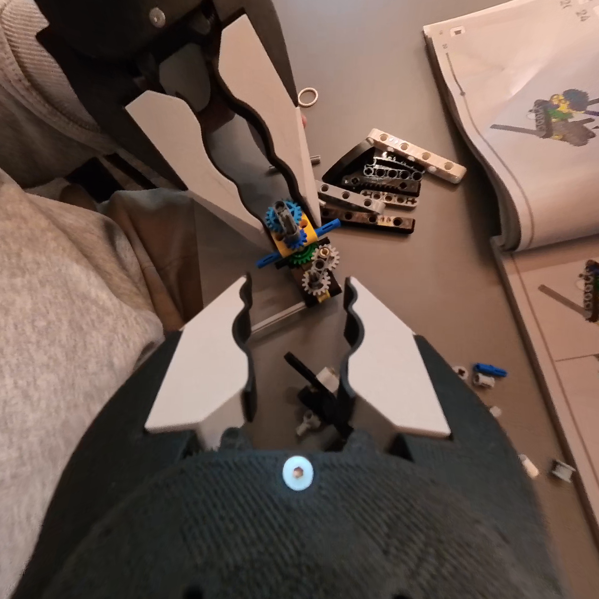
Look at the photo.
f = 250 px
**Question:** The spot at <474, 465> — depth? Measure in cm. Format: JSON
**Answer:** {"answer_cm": 5.5}

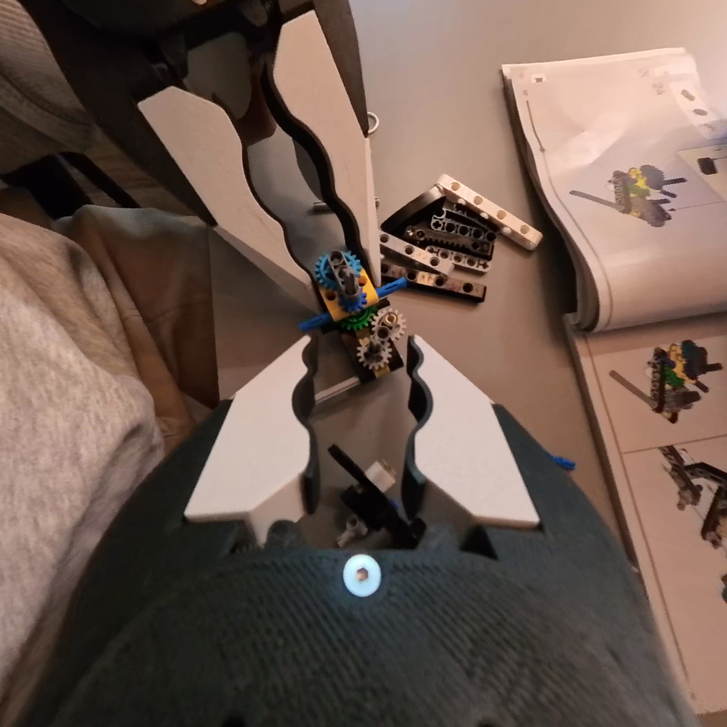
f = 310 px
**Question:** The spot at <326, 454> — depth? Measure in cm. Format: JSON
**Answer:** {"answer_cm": 16.5}

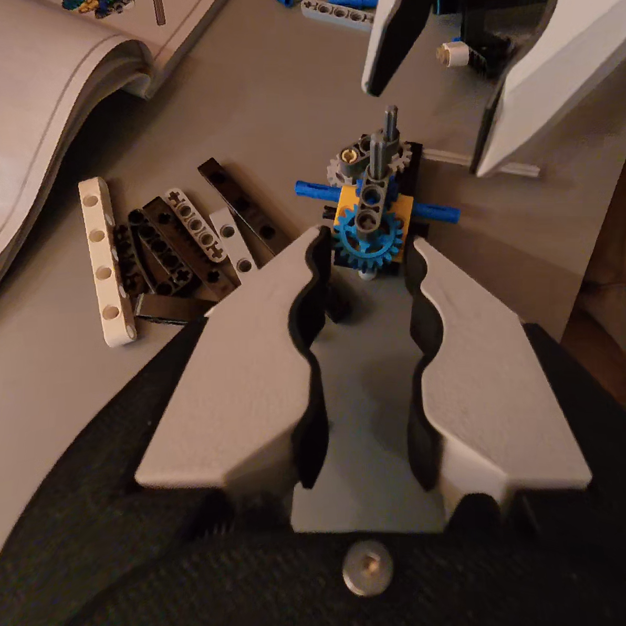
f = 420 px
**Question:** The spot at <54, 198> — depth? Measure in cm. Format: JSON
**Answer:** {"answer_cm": 18.9}

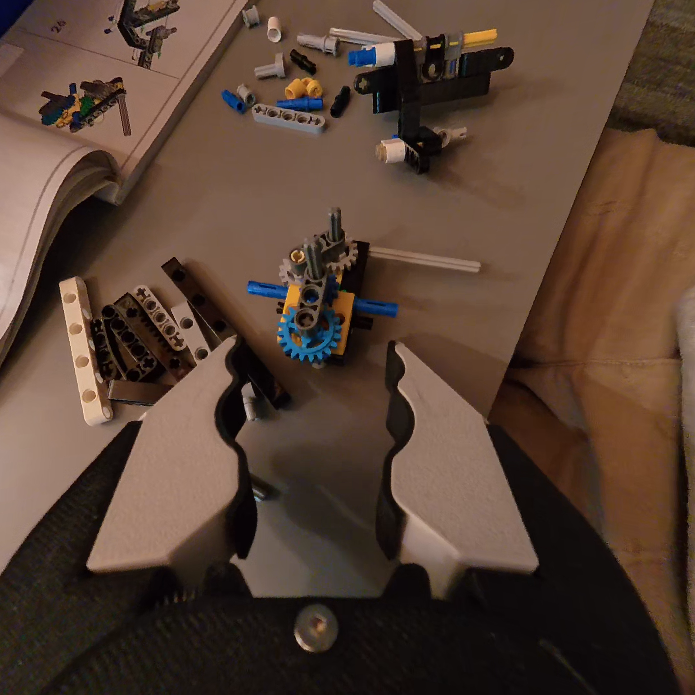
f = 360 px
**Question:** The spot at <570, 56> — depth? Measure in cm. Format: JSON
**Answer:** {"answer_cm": 21.1}

